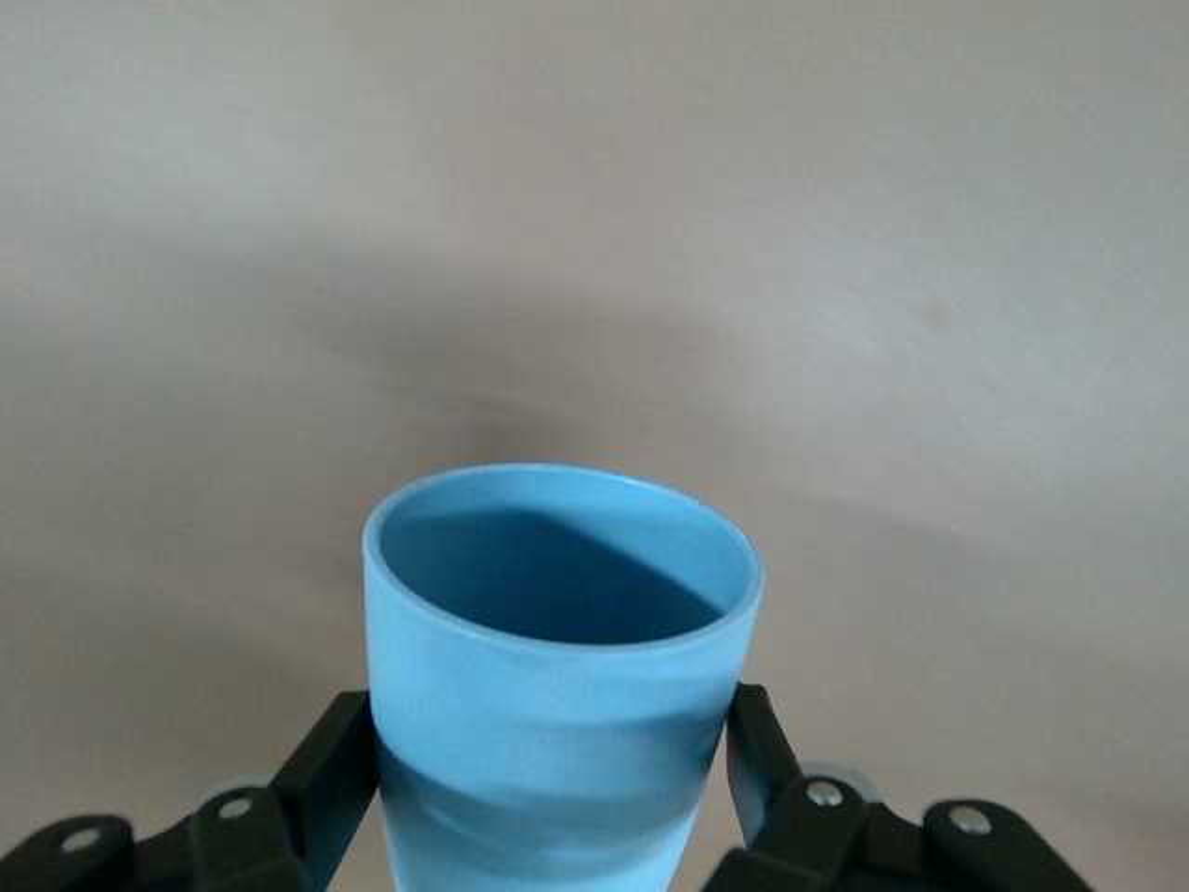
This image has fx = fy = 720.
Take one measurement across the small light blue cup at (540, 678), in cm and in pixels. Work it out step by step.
Real size ≈ 6.7 cm
Edges: (370, 678), (738, 678)
Size in the image = 738 − 370 = 368 px
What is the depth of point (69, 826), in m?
0.100
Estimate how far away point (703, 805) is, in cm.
31.3
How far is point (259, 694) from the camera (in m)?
0.328
